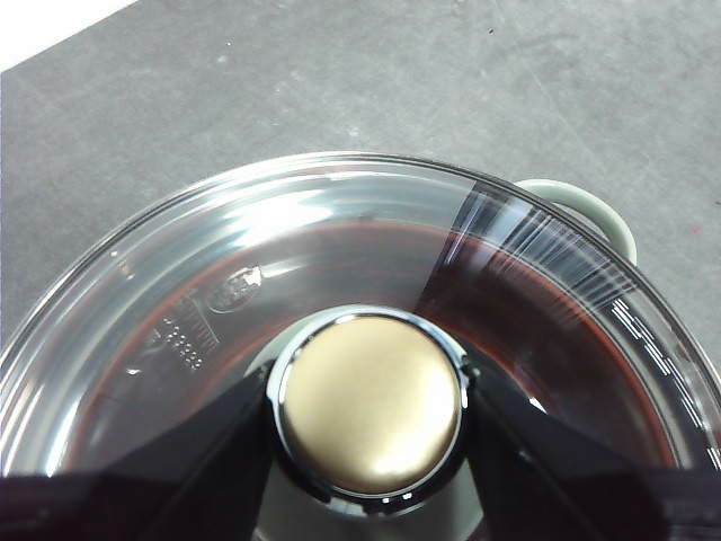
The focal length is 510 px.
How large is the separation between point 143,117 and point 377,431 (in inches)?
16.26

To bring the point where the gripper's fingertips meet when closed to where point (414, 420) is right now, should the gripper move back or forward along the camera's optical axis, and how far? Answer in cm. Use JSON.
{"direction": "back", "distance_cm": 2.6}

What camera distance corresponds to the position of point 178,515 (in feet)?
0.26

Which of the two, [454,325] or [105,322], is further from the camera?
[454,325]

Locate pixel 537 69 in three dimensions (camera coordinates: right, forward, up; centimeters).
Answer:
(15.5, 46.9, 18.4)

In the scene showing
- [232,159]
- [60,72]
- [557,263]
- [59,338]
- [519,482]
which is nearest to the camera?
[519,482]

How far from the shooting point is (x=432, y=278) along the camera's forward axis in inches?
8.00

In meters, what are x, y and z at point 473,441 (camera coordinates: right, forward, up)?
(0.024, 0.119, -0.039)

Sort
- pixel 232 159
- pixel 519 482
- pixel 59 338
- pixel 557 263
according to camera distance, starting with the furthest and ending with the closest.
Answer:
1. pixel 232 159
2. pixel 557 263
3. pixel 59 338
4. pixel 519 482

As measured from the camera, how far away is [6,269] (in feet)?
1.19

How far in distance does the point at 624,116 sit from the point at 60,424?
0.46 meters

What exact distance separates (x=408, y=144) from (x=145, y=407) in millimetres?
303

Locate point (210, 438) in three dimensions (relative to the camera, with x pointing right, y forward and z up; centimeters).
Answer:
(-2.8, 9.1, -3.0)

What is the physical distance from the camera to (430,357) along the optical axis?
113 millimetres

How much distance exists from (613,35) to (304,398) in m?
0.52

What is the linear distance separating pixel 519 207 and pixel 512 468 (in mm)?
121

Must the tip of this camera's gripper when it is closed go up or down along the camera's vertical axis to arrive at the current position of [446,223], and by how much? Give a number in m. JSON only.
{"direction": "up", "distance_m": 0.046}

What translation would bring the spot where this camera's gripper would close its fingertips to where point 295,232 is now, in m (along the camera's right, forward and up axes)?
(-0.029, 0.068, 0.042)

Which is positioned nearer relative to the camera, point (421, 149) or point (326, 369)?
point (326, 369)

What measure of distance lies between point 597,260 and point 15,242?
389mm

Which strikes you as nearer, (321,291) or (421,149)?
(321,291)

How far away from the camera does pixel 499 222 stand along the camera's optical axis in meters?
0.20

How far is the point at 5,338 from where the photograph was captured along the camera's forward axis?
0.34 m

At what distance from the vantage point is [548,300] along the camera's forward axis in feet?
0.64

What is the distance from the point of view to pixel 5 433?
0.16m

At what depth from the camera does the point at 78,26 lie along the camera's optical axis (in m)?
0.50

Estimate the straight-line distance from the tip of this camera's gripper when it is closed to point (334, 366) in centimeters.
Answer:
2.4
